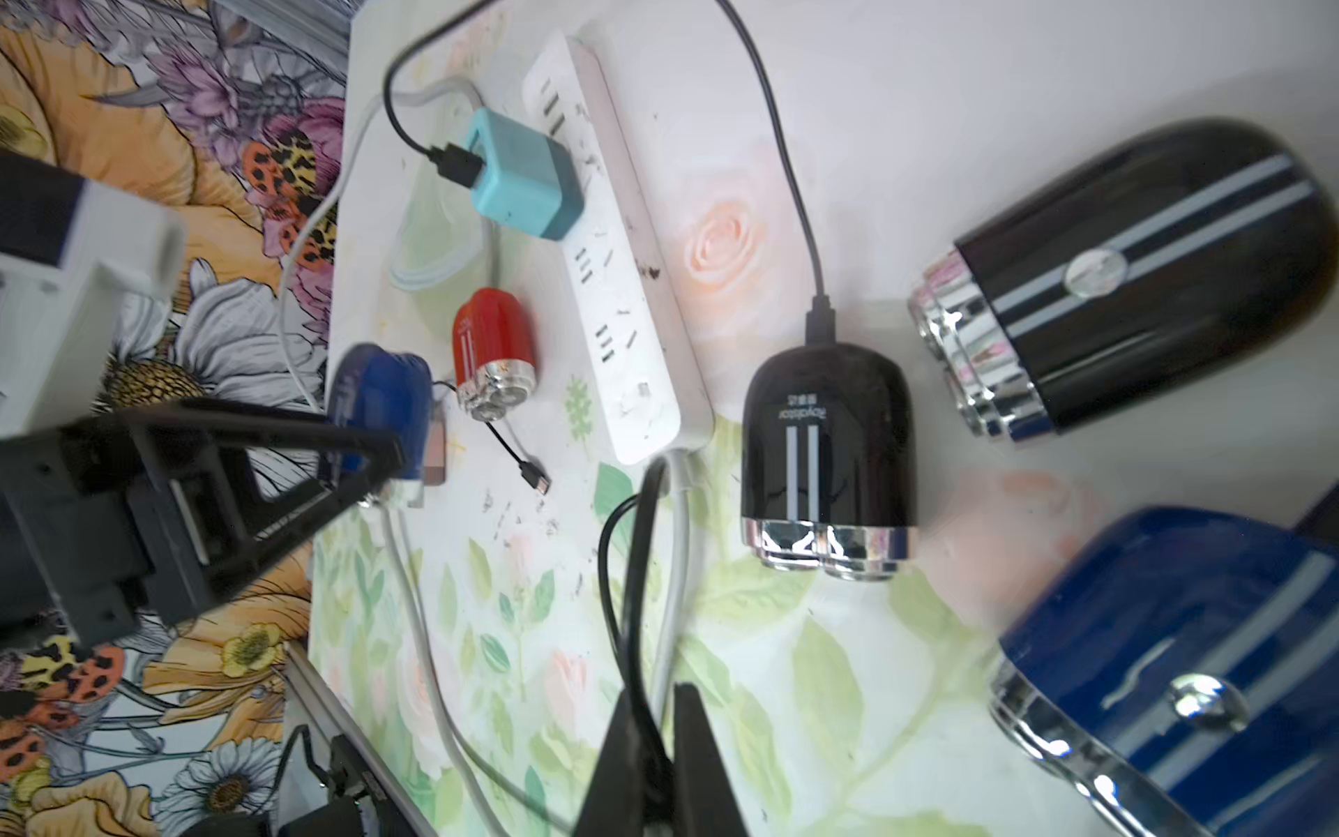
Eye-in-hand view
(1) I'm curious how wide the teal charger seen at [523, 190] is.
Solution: 5 centimeters, roughly.
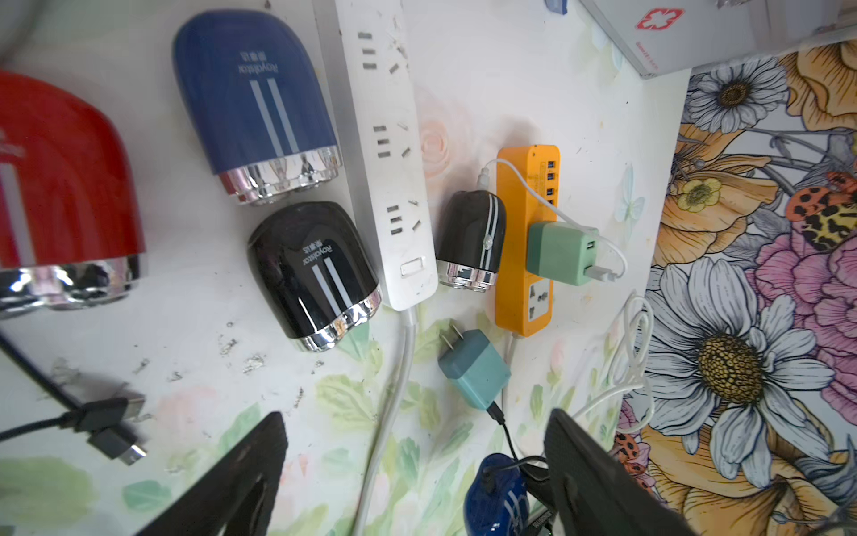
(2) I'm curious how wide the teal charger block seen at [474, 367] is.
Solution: 5 centimeters, roughly.
